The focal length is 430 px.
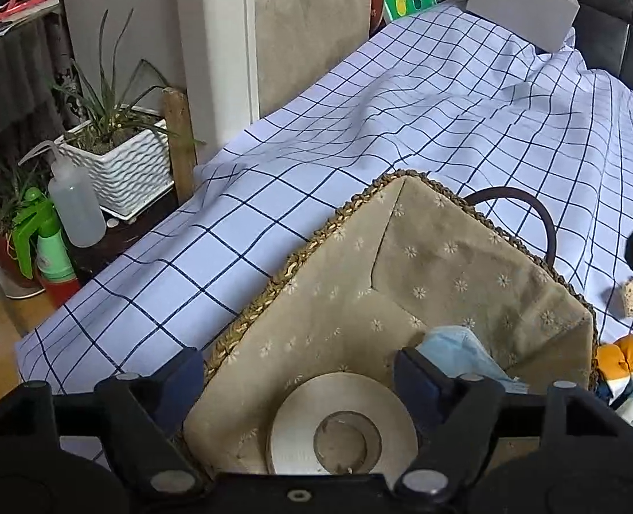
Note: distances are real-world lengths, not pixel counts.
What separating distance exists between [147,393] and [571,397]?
0.333ft

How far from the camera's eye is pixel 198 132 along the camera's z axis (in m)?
0.516

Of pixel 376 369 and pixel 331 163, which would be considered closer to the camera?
pixel 376 369

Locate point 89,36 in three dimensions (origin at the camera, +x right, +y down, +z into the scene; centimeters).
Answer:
(-36.7, -36.1, 56.2)

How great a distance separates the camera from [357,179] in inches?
13.95

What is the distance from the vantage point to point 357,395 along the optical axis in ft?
0.803

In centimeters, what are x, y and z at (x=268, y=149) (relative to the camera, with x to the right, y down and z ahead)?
(-5.4, -12.1, 47.1)

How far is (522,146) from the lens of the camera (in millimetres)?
453

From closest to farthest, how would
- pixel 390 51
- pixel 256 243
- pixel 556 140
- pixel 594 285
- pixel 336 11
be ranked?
pixel 256 243
pixel 594 285
pixel 556 140
pixel 336 11
pixel 390 51

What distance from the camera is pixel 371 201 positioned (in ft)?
0.817

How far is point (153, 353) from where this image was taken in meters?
0.248

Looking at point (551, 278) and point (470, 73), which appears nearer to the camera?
point (551, 278)

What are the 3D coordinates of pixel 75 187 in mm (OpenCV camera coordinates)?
(-308, -90, 483)

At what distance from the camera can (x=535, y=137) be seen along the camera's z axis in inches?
18.17

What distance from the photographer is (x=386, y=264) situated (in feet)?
1.012

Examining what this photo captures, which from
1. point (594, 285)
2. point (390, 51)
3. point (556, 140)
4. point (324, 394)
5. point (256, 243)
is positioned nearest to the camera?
point (324, 394)

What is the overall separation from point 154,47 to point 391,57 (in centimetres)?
38.5

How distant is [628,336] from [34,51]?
0.827m

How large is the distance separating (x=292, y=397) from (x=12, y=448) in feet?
0.620

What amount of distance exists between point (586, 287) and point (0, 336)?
997mm

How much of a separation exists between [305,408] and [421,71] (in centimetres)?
58.5

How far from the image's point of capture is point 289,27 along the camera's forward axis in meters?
0.522

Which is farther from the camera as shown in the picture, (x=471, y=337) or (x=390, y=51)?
(x=390, y=51)
